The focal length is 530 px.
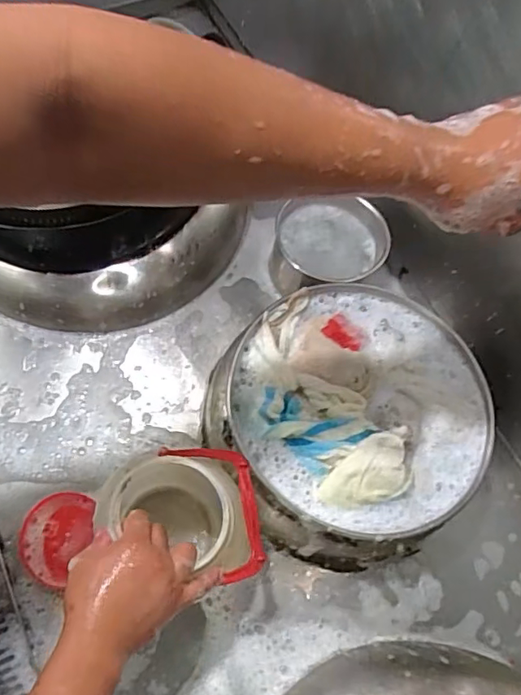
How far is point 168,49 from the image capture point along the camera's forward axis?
0.281 meters

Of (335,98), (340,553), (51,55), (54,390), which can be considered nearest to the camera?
(51,55)

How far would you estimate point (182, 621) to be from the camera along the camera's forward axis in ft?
2.290

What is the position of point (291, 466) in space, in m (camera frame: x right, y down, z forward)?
(0.030, 0.149, 0.669)

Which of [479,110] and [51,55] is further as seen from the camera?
[479,110]

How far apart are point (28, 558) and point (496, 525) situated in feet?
2.193

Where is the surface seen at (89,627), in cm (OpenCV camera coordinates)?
(-15.1, 24.3, 43.3)

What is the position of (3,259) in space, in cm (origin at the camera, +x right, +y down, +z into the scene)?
(-39.4, -13.2, 75.3)

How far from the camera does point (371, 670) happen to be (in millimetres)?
659

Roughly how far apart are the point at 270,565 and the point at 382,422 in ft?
0.830

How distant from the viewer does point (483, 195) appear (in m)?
0.417

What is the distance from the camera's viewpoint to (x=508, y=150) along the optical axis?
413 mm

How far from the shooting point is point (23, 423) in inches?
29.76

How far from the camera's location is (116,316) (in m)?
0.799

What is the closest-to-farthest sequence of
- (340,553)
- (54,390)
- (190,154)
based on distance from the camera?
1. (190,154)
2. (340,553)
3. (54,390)

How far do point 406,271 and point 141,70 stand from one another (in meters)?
0.741

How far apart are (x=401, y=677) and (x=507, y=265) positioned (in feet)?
1.724

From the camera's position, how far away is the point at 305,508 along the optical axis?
2.143 feet

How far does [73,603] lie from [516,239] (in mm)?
663

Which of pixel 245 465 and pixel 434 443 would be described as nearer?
pixel 245 465

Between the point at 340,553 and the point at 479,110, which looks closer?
the point at 479,110

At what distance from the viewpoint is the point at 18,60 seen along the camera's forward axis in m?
0.237

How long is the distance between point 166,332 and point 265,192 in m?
0.536
